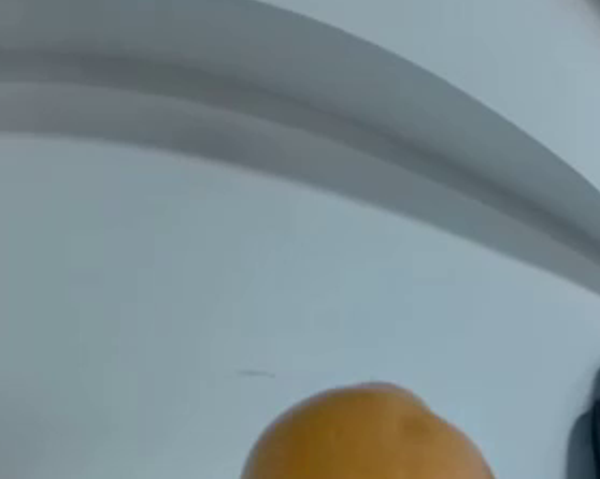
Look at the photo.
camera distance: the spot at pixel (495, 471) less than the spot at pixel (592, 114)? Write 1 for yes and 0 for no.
1

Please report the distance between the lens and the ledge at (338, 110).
It's 551 mm away.

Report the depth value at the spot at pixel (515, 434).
It's roughly 482 mm from the lens.

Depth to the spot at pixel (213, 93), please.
506 mm.

